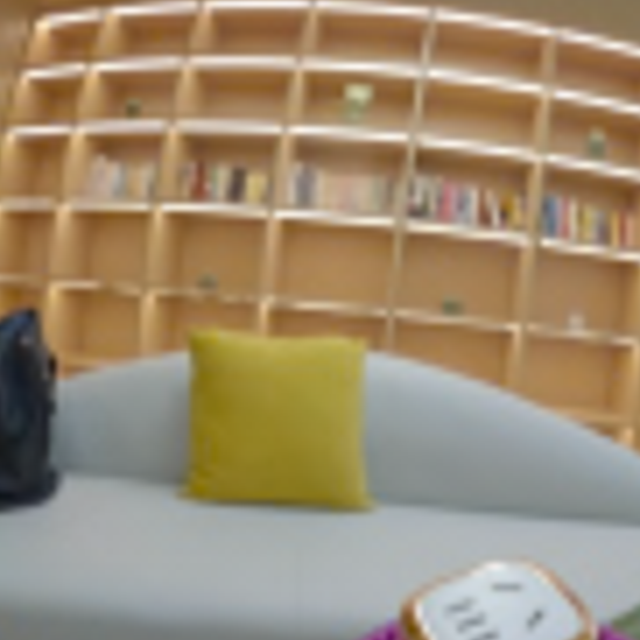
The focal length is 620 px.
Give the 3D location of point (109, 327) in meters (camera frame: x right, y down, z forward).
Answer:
(-1.068, 0.013, 2.942)

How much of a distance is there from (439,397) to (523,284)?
1345 millimetres

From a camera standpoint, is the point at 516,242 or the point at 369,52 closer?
the point at 516,242

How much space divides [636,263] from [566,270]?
1.082 feet

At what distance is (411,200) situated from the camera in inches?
105.18

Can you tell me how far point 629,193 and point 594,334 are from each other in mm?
741

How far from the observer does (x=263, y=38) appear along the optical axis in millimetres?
2811

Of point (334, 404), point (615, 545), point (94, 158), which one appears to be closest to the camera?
point (615, 545)

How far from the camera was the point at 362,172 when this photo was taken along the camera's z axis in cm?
277.2

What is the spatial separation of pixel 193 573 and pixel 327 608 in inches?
8.77

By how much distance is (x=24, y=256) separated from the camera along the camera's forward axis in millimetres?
3044

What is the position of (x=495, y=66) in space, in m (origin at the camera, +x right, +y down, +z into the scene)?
(0.769, -1.235, 2.705)

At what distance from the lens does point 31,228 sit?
3038 mm

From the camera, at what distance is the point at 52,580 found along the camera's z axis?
0.791 meters

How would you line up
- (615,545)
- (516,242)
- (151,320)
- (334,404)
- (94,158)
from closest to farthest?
1. (615,545)
2. (334,404)
3. (516,242)
4. (151,320)
5. (94,158)

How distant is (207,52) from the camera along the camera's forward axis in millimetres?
2724

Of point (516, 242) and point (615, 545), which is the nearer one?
point (615, 545)

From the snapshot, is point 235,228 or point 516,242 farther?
point 235,228

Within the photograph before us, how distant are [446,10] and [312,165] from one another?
92.8cm

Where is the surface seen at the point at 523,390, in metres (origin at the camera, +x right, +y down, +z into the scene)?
(0.911, 0.314, 2.655)

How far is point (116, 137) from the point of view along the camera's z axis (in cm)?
287.4

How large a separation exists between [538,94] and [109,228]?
213.5 centimetres

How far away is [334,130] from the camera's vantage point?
261.6cm
